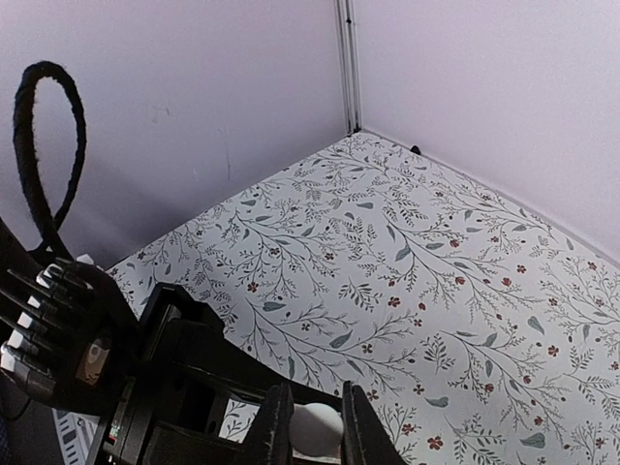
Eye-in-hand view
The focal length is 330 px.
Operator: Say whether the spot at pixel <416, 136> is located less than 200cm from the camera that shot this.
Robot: Yes
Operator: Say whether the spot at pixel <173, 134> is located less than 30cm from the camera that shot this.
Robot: No
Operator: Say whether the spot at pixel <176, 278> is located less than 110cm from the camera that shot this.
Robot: Yes
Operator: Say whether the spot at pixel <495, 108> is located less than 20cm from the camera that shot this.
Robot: No
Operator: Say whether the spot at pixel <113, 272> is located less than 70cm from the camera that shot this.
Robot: Yes
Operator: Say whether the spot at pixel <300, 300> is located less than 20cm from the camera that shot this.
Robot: No
